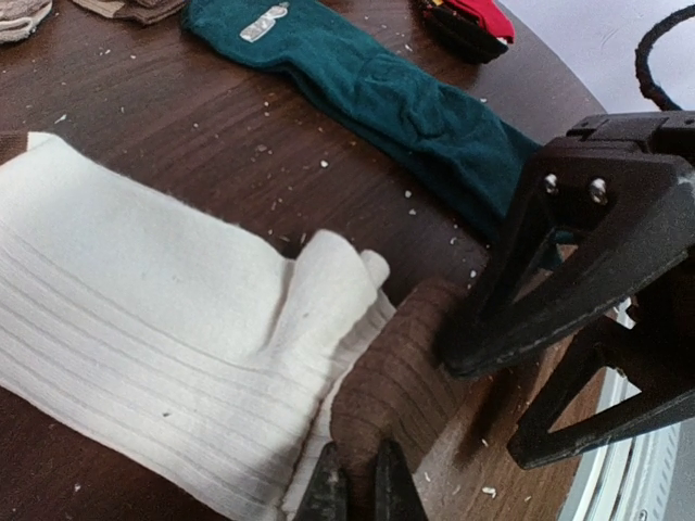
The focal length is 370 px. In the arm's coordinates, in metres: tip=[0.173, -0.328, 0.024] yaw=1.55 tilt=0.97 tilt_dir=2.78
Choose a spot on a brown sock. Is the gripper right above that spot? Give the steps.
Brown sock: at (399, 395)
Spot straight below the gripper: (336, 454)
Offset right in the image ≈ 0.007 m
Offset up in the image ≈ 0.017 m
Image right, in the arm's axes = (cos(yaw), sin(yaw)) = (cos(1.55), sin(1.55)) = (0.021, 1.000)
Image up, in the arm's axes = (-sin(yaw), cos(yaw)) = (-1.000, 0.021)
Move = offset right × image right + offset up × image up = 0.007 × (0.021, 1.000) + 0.017 × (-1.000, 0.021) = (-0.017, 0.007) m
Target = tip + move = (0.173, -0.328) + (-0.017, 0.007) = (0.156, -0.321) m
Length of the move = √((-0.017)² + 0.007²) = 0.018 m
Lined up (within 0.02 m)? 0.018 < 0.02, so yes
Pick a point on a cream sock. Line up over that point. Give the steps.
Cream sock: at (189, 347)
Spot straight below the gripper: (336, 454)
Offset right in the image ≈ -0.049 m
Offset up in the image ≈ 0.028 m
Image right, in the arm's axes = (cos(yaw), sin(yaw)) = (cos(1.55), sin(1.55)) = (0.021, 1.000)
Image up, in the arm's axes = (-sin(yaw), cos(yaw)) = (-1.000, 0.021)
Move = offset right × image right + offset up × image up = -0.049 × (0.021, 1.000) + 0.028 × (-1.000, 0.021) = (-0.029, -0.048) m
Target = tip + move = (0.173, -0.328) + (-0.029, -0.048) = (0.144, -0.376) m
Length of the move = √((-0.029)² + (-0.048)²) = 0.056 m
Already lined up (within 0.02 m)? 0.056 ≥ 0.02, so no
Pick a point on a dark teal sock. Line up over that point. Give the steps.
Dark teal sock: at (436, 129)
Spot straight below the gripper: (336, 454)
Offset right in the image ≈ 0.045 m
Offset up in the image ≈ 0.149 m
Image right, in the arm's axes = (cos(yaw), sin(yaw)) = (cos(1.55), sin(1.55)) = (0.021, 1.000)
Image up, in the arm's axes = (-sin(yaw), cos(yaw)) = (-1.000, 0.021)
Move = offset right × image right + offset up × image up = 0.045 × (0.021, 1.000) + 0.149 × (-1.000, 0.021) = (-0.148, 0.048) m
Target = tip + move = (0.173, -0.328) + (-0.148, 0.048) = (0.025, -0.280) m
Length of the move = √((-0.148)² + 0.048²) = 0.156 m
Already lined up (within 0.02 m)? 0.156 ≥ 0.02, so no
